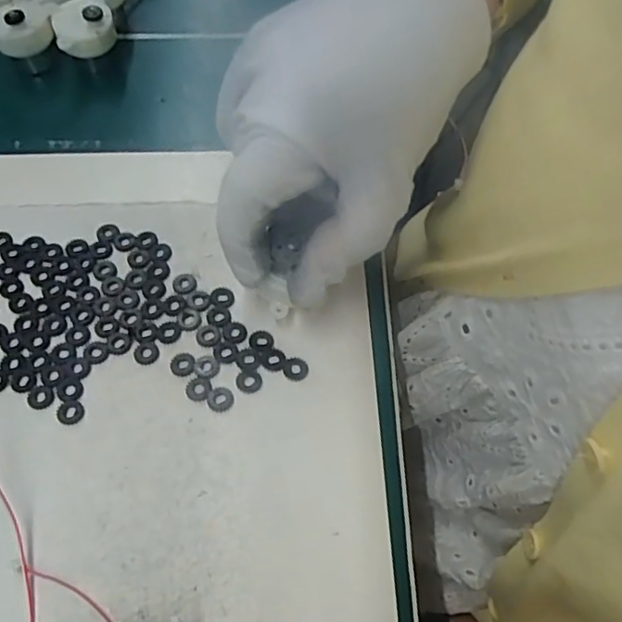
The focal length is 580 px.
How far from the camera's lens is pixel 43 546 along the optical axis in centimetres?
20.4

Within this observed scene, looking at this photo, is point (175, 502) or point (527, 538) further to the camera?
point (527, 538)

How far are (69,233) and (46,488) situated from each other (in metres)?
0.125

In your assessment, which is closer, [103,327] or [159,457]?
[159,457]

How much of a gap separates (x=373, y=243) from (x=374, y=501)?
3.99 inches

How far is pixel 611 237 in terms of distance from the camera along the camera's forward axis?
0.187 m

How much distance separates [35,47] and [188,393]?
22.4cm

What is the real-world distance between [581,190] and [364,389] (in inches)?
4.21

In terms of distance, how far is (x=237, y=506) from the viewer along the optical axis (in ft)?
0.698

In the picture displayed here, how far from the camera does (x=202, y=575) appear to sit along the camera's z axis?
199 mm

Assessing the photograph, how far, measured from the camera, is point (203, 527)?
20.8cm

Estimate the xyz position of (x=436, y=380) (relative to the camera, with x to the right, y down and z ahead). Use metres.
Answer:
(0.059, 0.034, 0.272)

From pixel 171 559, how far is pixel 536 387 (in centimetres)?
15.5

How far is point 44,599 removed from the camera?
0.638 feet

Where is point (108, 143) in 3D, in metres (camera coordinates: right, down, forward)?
(-0.107, -0.087, 0.316)

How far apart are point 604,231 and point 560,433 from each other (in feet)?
0.260

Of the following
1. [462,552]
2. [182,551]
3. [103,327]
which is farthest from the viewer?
[462,552]

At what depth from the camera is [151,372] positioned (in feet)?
0.801

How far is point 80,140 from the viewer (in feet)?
1.039

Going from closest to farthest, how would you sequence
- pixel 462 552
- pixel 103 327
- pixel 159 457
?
pixel 159 457 → pixel 103 327 → pixel 462 552

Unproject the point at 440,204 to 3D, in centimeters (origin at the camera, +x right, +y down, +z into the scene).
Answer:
(6.1, -4.8, 28.2)

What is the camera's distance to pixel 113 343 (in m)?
0.251

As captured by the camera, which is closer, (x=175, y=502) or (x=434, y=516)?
(x=175, y=502)
